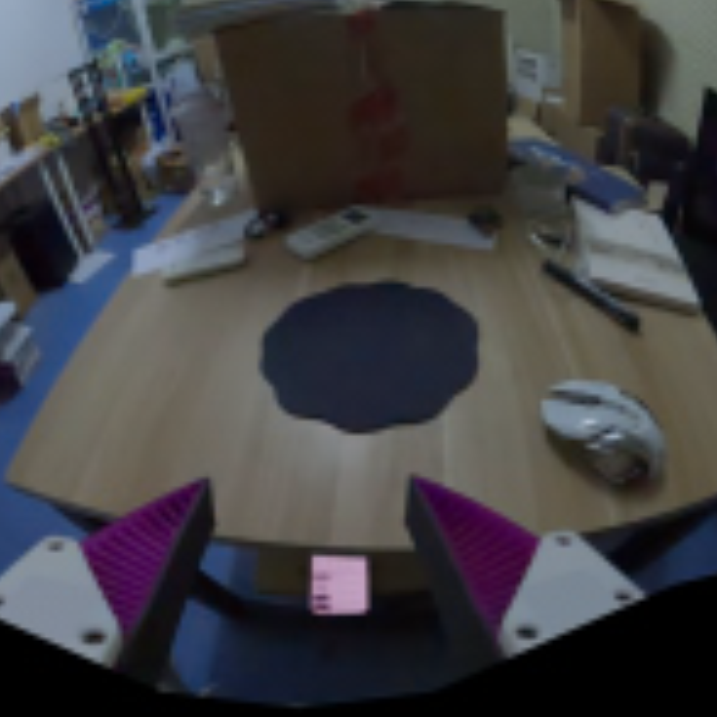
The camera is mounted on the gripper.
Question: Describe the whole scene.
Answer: A gripper with purple ribbed fingers is held in front of a wooden desk in a cluttered room. A dark round mat with a wavy edge lies in the middle of the desk, with small items and papers around it. A big cardboard box stands at the back, and the floor is blue.

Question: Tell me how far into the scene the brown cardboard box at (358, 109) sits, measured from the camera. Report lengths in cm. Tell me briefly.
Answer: The range from the camera to the brown cardboard box at (358, 109) is 52.9 cm.

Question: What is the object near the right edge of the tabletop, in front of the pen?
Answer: It is a white and grey computer mouse.

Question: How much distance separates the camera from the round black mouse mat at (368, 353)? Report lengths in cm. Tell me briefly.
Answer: The round black mouse mat at (368, 353) has a depth from the camera of 41.6 cm.

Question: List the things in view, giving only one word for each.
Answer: Desk, mat, mouse, box, tape, remote, papers, pen, gripper, floor

